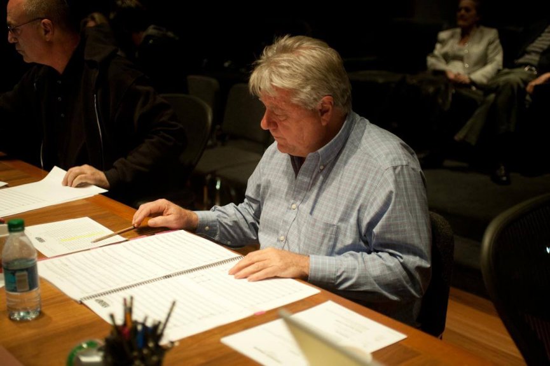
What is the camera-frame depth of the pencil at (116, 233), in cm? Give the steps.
Edges: (91, 242), (135, 227)
Physical span parallel to the image plane ≈ 13.3 cm
Span in pixels = √((135 - 91)² + (242 - 227)²) = 46 px
Focal length ≈ 590 px
Depth = focal length × physical span / span in pixels = 590 × 13.3 / 46 = 170.6 cm
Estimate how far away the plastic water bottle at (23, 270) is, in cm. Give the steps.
Edges: (16, 218), (24, 321)
Physical span parallel to the image plane ≈ 20.4 cm
Span in pixels = √((24 - 16)² + (321 - 218)²) = 103 px
Depth = focal length × physical span / span in pixels = 590 × 20.4 / 103 = 116.9 cm
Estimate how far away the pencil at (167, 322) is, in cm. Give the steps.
Edges: (173, 300), (159, 341)
Physical span parallel to the image plane ≈ 6.1 cm
Span in pixels = √((173 - 159)² + (341 - 300)²) = 43 px
Depth = focal length × physical span / span in pixels = 590 × 6.1 / 43 = 83.7 cm
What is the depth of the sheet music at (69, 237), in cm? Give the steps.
Edges: (37, 250), (121, 235)
Physical span parallel to the image plane ≈ 24.6 cm
Span in pixels = √((121 - 37)² + (250 - 235)²) = 85 px
Depth = focal length × physical span / span in pixels = 590 × 24.6 / 85 = 170.8 cm
